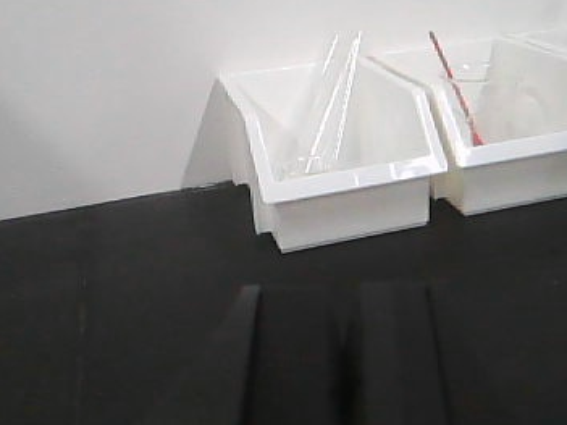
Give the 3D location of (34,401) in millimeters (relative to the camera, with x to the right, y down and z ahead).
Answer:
(-145, 110, 497)

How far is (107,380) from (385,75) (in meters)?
0.367

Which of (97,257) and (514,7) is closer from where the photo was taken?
(97,257)

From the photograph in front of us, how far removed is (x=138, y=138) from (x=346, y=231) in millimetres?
261

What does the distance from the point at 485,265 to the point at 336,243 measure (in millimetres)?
126

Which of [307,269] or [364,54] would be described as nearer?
[307,269]

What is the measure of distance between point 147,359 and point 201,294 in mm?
85

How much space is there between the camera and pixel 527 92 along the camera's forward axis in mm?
761

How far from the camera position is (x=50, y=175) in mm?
793

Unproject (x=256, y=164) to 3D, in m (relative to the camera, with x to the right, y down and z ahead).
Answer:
(-0.021, -0.037, 0.614)

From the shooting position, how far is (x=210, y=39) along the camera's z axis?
780 mm

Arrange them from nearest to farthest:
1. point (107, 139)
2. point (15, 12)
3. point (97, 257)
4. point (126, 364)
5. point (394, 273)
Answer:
1. point (126, 364)
2. point (394, 273)
3. point (97, 257)
4. point (15, 12)
5. point (107, 139)

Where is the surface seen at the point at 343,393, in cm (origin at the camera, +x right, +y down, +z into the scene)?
(0.7, 2.1, 9.3)

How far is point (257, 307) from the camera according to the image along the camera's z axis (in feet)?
0.365

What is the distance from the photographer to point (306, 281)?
599mm

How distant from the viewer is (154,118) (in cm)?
79.6

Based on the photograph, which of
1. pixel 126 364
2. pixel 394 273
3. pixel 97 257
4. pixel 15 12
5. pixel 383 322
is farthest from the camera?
pixel 15 12

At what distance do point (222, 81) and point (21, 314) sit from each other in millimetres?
293

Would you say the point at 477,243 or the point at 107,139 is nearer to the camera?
the point at 477,243

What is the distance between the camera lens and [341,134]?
791mm

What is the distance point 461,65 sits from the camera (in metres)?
0.832

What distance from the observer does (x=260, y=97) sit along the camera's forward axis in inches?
31.46

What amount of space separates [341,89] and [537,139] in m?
0.227
